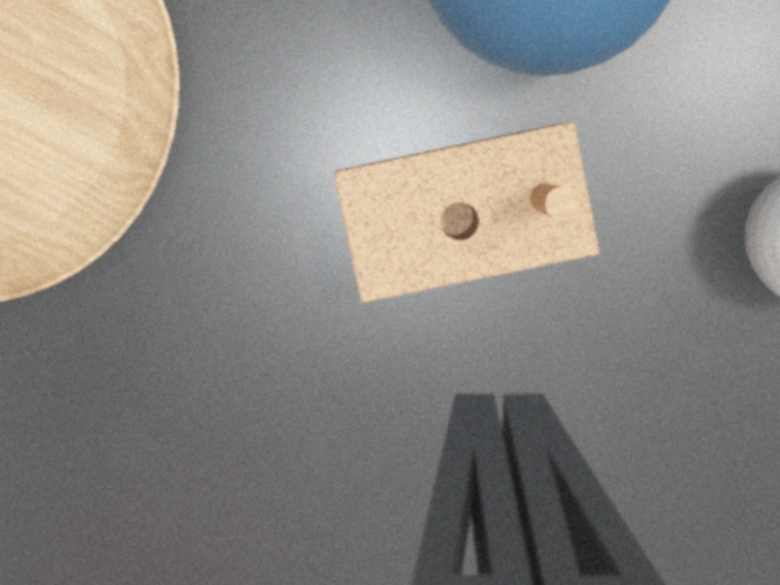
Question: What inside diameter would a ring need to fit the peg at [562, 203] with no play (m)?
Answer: 0.009 m.

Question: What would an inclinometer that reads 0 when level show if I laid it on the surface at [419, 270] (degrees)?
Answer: 0°.

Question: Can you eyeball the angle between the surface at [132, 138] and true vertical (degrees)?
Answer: 69°.

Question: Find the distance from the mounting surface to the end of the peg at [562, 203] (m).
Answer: 0.024 m.

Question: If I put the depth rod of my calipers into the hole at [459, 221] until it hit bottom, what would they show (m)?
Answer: 0.018 m.

